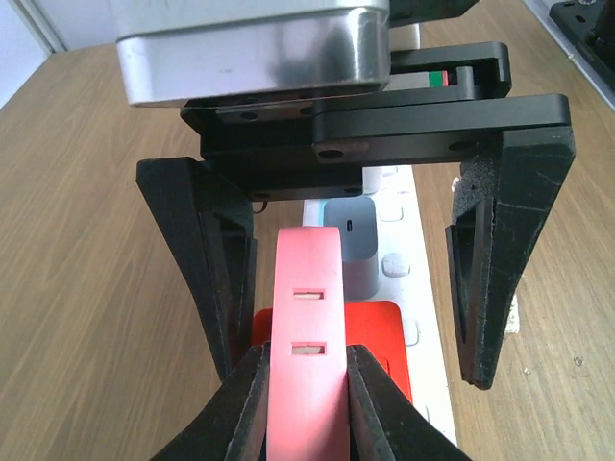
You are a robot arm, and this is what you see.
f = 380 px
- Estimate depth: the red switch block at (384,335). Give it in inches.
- 5.4 inches
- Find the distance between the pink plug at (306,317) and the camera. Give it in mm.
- 84 millimetres
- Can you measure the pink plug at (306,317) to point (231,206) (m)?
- 0.070 metres
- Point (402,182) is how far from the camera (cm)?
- 26.3 centimetres
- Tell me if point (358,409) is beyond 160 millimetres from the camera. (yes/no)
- no
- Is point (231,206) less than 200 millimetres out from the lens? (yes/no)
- yes
